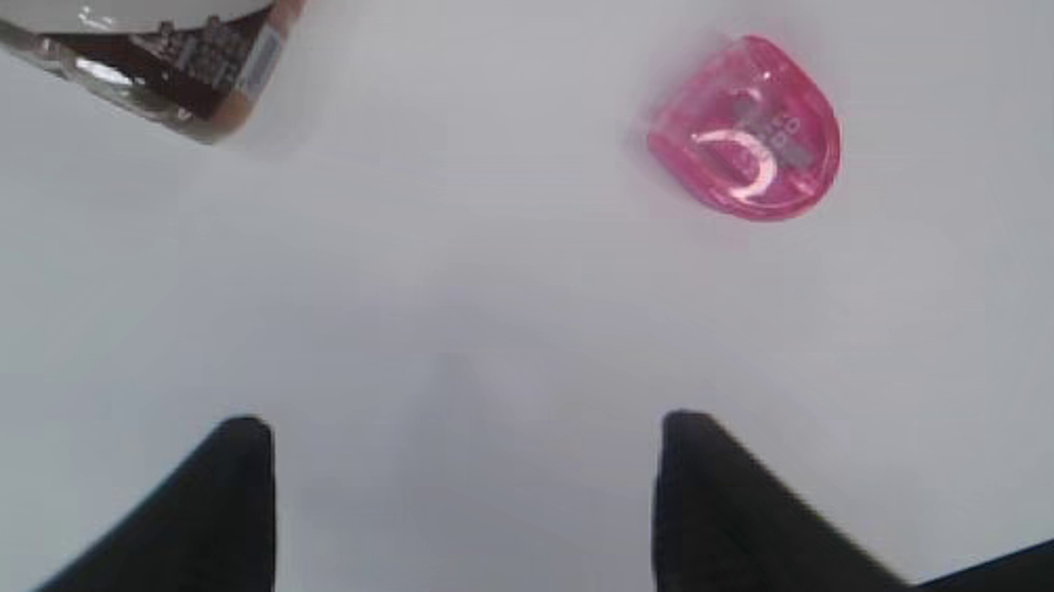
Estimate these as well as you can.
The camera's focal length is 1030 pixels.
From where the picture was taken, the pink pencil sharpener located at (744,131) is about 24.2 centimetres away.
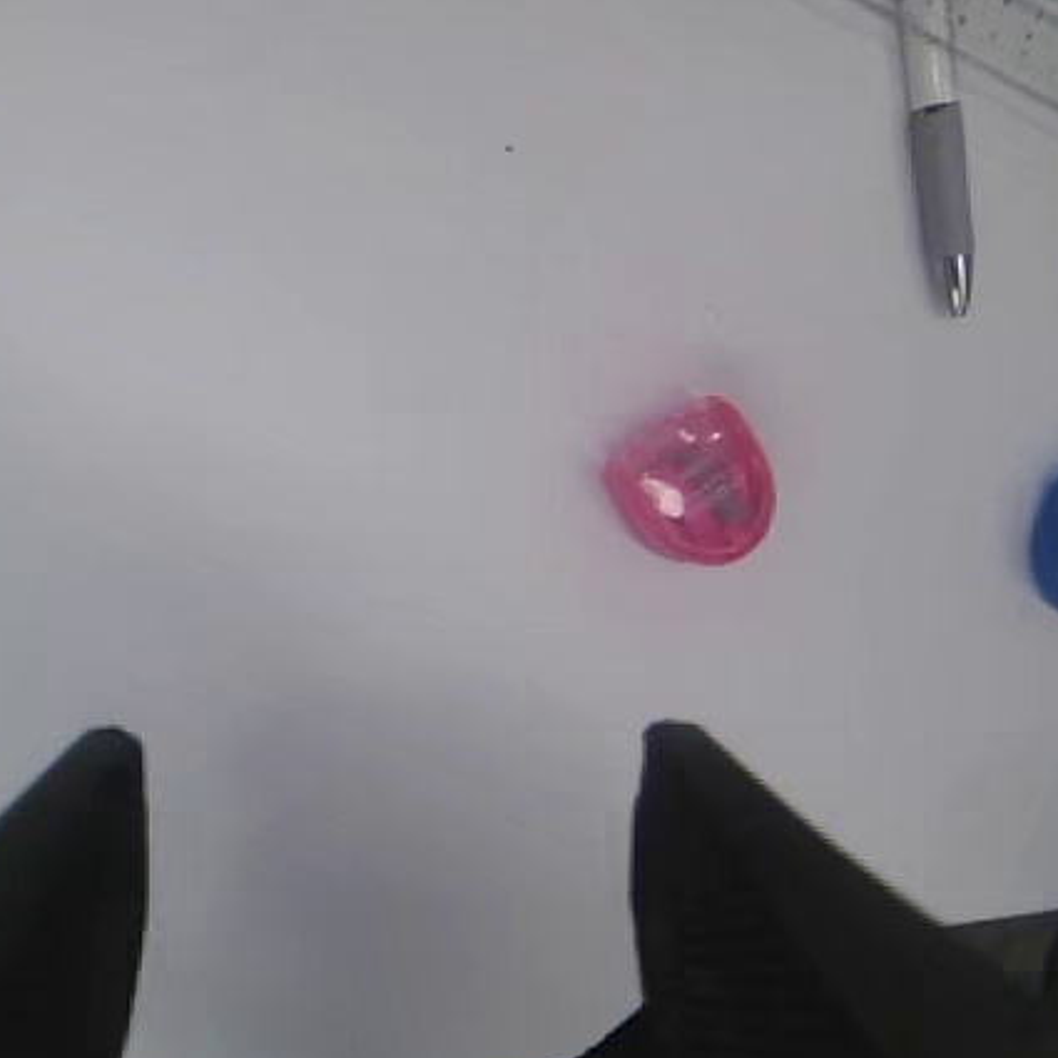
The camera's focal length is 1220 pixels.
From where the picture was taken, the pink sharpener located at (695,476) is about 31.2 centimetres away.
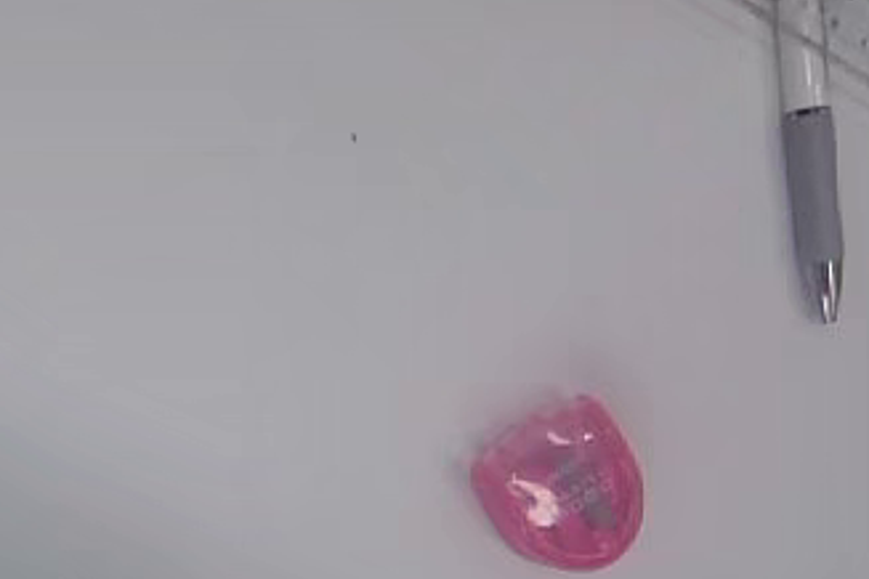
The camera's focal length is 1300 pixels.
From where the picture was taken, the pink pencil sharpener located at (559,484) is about 31.9 centimetres away.
